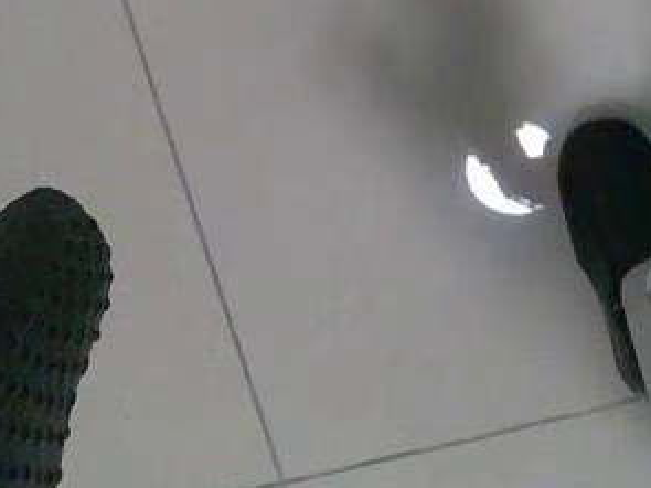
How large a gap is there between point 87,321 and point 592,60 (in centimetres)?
54.6

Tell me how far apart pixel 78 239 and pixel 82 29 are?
0.59 metres

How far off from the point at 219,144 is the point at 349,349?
0.17 m

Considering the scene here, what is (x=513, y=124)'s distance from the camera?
60.2 centimetres

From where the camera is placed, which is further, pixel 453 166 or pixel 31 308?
pixel 453 166

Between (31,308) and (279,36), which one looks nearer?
(31,308)

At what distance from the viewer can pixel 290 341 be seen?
0.66 metres

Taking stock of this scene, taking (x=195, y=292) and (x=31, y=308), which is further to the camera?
(x=195, y=292)

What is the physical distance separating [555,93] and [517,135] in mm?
37

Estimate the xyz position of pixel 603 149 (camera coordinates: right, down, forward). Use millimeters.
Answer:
(180, -62, 584)

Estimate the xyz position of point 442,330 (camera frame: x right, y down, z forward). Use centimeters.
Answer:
(8.2, 6.0, 64.0)

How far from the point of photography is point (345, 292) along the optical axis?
25.49 inches

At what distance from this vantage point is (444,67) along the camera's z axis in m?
0.60

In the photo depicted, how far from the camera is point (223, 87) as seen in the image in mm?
633

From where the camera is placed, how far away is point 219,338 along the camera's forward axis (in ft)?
2.20

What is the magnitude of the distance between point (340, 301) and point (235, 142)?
13.6 centimetres

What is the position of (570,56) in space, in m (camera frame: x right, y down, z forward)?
(0.161, -0.124, 0.587)

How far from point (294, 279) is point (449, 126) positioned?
0.508ft

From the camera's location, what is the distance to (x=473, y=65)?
600 millimetres

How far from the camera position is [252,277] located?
657 millimetres

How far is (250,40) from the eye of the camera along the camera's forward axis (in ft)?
2.04
